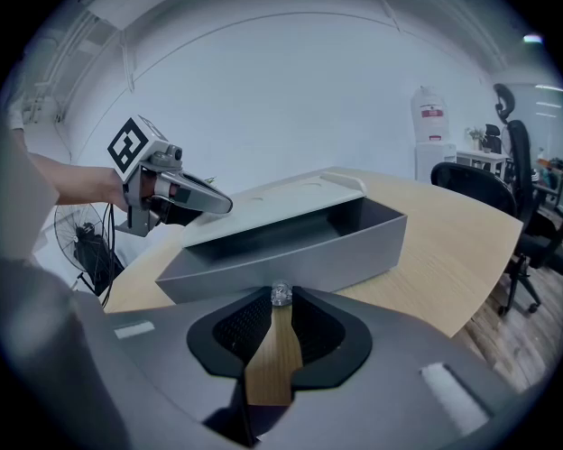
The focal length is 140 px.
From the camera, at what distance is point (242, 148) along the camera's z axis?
0.843 metres

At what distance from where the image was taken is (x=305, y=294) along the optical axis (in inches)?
3.58

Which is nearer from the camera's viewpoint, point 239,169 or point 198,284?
point 198,284

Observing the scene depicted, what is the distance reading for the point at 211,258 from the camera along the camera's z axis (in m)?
0.203

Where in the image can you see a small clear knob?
(281,292)

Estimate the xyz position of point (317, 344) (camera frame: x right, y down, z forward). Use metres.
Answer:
(0.022, 0.075, 0.067)

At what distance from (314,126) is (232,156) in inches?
23.89

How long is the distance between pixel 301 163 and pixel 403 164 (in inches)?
37.87

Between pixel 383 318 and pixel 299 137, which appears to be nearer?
pixel 383 318

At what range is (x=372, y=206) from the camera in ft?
0.462

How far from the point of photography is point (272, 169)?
92.1 cm

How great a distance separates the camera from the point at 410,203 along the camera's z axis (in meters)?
0.215

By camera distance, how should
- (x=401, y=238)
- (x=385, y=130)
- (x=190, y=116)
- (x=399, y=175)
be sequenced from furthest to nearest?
(x=399, y=175) → (x=385, y=130) → (x=190, y=116) → (x=401, y=238)

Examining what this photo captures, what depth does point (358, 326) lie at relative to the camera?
49mm

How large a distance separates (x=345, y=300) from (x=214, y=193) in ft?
0.618

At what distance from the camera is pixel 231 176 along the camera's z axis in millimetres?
921

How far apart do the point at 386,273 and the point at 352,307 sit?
89 mm

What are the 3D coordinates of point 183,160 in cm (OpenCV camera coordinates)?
(-73.5, -48.3, 83.7)
